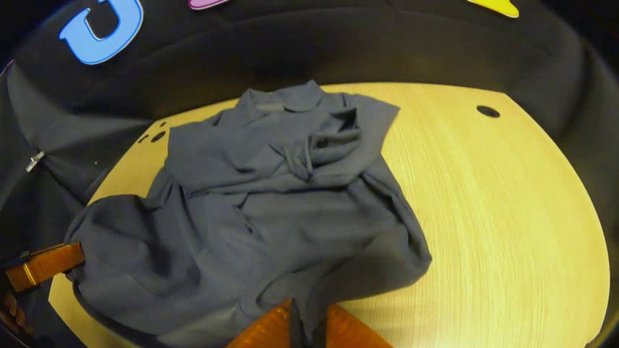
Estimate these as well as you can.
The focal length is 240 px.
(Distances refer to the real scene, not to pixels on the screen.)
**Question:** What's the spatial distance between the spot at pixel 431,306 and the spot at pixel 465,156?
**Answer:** 25 cm.

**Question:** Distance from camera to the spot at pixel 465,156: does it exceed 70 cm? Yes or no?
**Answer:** No.

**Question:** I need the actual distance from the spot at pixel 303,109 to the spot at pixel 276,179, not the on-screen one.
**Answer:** 23 cm.

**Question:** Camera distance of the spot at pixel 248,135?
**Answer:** 43 cm.

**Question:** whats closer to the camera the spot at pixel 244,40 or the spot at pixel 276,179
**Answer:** The spot at pixel 276,179.

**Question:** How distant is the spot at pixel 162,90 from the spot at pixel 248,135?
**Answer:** 40 cm.

